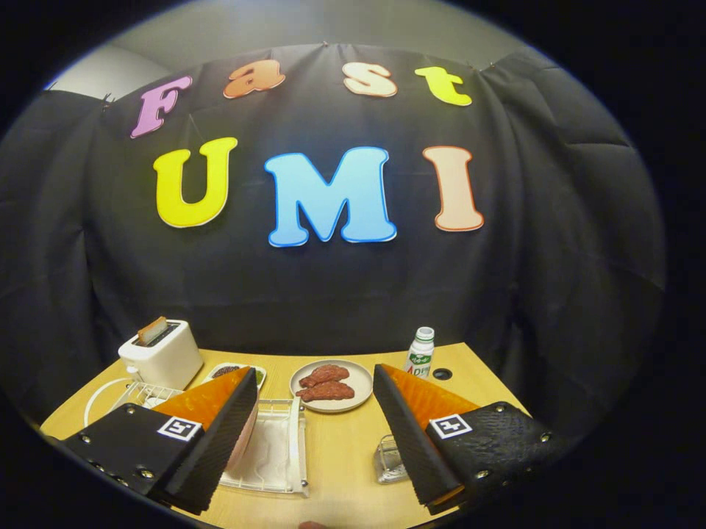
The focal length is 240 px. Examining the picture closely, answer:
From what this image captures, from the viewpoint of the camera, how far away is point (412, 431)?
70 mm

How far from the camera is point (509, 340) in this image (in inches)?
29.93

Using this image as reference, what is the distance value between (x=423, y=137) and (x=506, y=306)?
2.319 feet

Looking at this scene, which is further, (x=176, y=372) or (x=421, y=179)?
(x=421, y=179)

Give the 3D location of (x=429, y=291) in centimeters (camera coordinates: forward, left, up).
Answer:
(69.7, -23.3, -9.0)

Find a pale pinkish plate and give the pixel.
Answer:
[242, 447]

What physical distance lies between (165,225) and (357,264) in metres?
0.621

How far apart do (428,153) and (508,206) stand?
0.338 meters

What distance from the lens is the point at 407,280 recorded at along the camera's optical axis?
686 mm

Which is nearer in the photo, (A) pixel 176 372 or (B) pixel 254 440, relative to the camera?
(B) pixel 254 440

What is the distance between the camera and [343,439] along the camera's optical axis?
1.140 feet

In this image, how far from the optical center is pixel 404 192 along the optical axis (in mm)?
646

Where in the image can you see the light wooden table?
[340,471]

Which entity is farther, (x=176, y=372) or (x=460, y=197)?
(x=460, y=197)

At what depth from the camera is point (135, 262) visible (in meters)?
0.581

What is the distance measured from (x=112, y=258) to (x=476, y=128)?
4.695 feet

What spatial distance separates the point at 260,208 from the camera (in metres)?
0.624

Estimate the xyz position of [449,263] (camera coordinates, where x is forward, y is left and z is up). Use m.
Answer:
(0.688, -0.293, 0.006)

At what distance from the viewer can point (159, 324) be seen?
18.12 inches
